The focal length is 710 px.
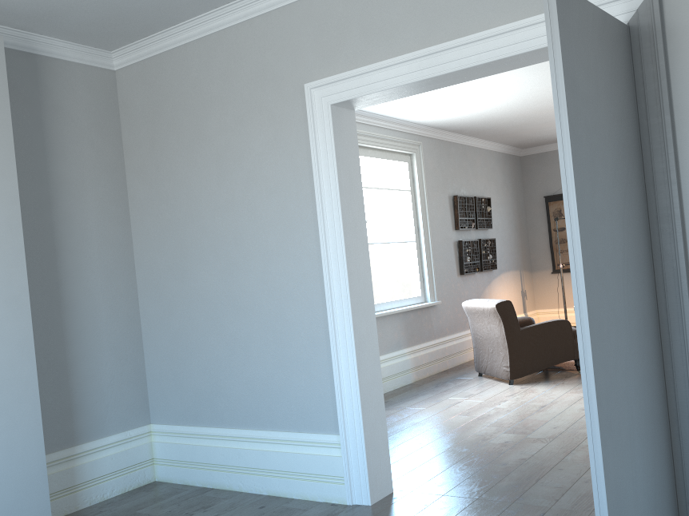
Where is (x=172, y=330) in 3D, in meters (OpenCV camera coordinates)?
(-1.07, 0.45, 4.42)

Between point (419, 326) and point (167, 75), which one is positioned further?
point (419, 326)

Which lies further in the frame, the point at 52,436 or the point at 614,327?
the point at 52,436

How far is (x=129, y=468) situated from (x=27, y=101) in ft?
7.43

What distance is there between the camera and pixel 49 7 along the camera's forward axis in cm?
374

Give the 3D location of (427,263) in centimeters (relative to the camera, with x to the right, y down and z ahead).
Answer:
(91, 7, 782)

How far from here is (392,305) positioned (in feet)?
23.8

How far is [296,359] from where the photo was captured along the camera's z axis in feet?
12.7

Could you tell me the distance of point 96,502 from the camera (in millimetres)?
4143

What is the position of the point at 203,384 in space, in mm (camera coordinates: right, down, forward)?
(-854, 767, 4283)

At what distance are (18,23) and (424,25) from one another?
2.24 meters

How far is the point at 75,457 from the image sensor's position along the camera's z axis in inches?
161

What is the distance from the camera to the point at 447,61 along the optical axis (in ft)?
10.7

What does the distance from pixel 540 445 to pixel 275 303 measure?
192 cm

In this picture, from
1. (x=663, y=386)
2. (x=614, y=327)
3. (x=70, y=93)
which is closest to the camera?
(x=614, y=327)

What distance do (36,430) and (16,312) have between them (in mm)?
617

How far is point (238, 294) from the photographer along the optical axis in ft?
13.4

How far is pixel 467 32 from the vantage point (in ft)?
10.6

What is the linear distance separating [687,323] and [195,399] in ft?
9.27

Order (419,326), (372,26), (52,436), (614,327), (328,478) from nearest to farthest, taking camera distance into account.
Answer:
(614,327) < (372,26) < (328,478) < (52,436) < (419,326)

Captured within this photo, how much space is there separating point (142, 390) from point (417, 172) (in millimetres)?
4294

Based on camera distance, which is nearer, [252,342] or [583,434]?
[252,342]

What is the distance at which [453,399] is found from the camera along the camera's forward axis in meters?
6.15
